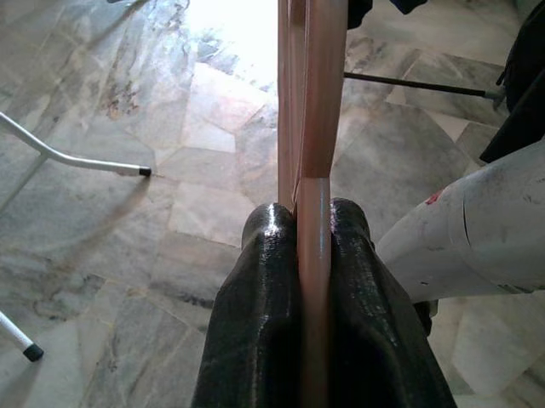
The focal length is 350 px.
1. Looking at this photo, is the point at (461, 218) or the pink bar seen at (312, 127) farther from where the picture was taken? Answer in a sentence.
Measured from the camera, the farther of the point at (461, 218) and the pink bar seen at (312, 127) is the point at (461, 218).
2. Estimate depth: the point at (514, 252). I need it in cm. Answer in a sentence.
Seen from the camera, the point at (514, 252) lies at a depth of 22.0 centimeters.
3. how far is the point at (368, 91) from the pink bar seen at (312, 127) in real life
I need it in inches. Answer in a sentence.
In the real scene, the pink bar seen at (312, 127) and the point at (368, 91) are separated by 44.0 inches, point to point.
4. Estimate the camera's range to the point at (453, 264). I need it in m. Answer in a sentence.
Seen from the camera, the point at (453, 264) lies at a depth of 0.268 meters.
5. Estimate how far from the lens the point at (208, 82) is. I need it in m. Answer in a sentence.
Relative to the camera, the point at (208, 82) sits at a depth of 1.142 meters.
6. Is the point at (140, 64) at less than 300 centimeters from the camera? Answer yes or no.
Yes
